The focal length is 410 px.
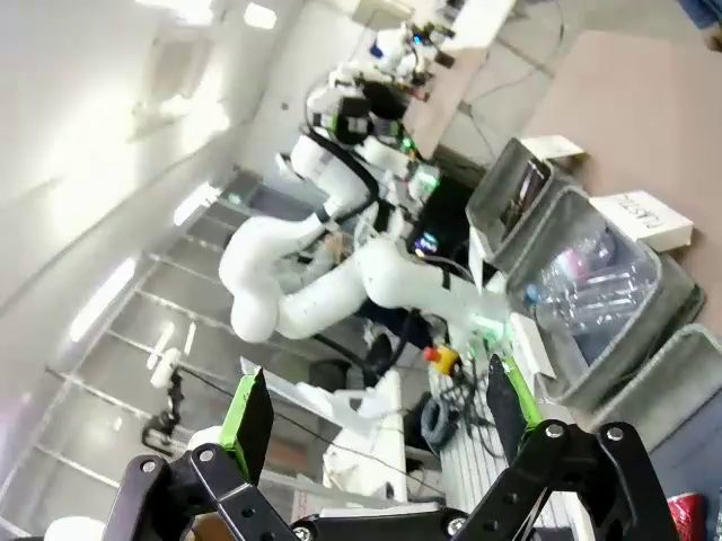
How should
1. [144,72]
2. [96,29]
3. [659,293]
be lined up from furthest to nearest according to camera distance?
[144,72] → [96,29] → [659,293]

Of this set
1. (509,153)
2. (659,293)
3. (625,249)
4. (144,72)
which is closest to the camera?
(659,293)

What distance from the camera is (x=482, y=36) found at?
1374 millimetres

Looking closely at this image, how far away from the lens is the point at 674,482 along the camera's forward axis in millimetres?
290

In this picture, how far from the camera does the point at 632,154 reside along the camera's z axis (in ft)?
1.569

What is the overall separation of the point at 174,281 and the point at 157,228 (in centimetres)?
57.5

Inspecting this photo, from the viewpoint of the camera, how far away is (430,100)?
74.87 inches

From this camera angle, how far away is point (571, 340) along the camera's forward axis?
51.0cm

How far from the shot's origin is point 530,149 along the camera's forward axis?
64.4 cm

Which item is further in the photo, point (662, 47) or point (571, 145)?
point (571, 145)

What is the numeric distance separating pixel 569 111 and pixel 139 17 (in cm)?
254.3

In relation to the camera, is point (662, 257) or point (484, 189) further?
point (484, 189)

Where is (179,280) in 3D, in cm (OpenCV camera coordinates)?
(-171.0, -2.5, 382.2)

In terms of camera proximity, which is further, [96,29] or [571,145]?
[96,29]

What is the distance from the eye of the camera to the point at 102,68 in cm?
186.7

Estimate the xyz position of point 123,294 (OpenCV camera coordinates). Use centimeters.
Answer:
(-205.3, 10.8, 329.0)

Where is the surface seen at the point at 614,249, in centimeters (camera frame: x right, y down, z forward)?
(35.9, -4.5, 48.6)

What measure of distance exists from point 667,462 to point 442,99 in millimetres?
1723

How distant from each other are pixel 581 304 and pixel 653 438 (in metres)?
0.215

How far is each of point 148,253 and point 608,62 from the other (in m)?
3.765

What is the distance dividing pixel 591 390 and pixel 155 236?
377.2 cm

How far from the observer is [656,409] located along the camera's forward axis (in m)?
0.327

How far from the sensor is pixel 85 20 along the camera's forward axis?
4.982ft
